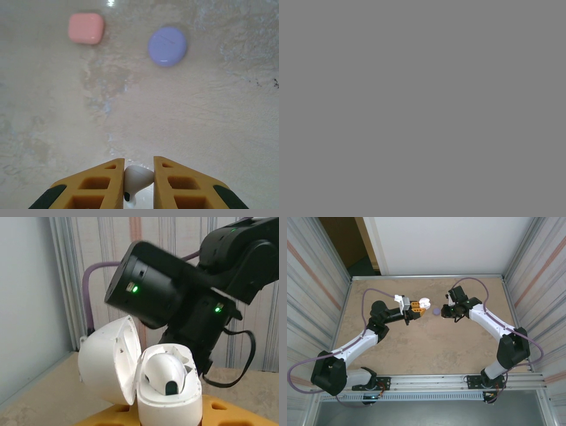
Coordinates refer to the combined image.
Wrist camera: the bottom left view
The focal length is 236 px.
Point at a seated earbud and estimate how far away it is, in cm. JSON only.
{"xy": [163, 375], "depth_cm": 7.1}
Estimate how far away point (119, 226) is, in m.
0.715
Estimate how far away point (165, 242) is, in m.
0.699
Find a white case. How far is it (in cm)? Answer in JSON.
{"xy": [169, 414], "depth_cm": 6.7}
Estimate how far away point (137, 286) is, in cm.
20.4
